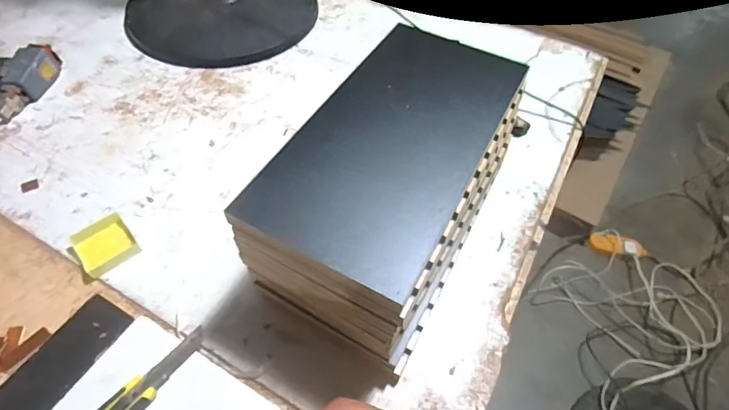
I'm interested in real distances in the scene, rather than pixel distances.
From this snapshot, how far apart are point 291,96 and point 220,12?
0.807 ft

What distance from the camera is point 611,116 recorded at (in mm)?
1525

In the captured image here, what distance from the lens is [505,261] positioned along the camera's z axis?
1.857 feet

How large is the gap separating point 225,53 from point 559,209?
47.64 inches

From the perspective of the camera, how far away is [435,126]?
0.467 m

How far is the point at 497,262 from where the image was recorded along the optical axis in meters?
0.564

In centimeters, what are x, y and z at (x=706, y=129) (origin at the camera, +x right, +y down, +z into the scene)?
(142.9, -31.5, 180.3)

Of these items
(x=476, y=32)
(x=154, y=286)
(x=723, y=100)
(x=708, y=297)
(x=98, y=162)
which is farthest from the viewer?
(x=723, y=100)

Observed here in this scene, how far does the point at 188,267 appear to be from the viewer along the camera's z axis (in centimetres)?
54.9

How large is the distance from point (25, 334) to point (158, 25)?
0.534 m

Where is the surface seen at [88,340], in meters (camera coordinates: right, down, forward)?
(-0.309, 0.153, 0.484)

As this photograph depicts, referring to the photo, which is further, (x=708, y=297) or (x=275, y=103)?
(x=708, y=297)

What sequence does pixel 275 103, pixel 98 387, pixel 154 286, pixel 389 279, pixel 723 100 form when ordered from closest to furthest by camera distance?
pixel 389 279 → pixel 98 387 → pixel 154 286 → pixel 275 103 → pixel 723 100

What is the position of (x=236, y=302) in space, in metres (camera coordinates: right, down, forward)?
(-0.155, 0.119, 0.524)

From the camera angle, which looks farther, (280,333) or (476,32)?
(476,32)

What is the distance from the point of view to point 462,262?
56.2 cm

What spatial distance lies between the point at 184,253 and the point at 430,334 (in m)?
0.329

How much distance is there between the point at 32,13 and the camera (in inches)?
33.83

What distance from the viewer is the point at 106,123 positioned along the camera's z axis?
0.688 metres

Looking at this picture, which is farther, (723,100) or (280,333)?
(723,100)

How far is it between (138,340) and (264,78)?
47.1cm

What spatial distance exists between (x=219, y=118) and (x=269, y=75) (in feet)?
0.411

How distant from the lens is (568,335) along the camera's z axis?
134.4cm
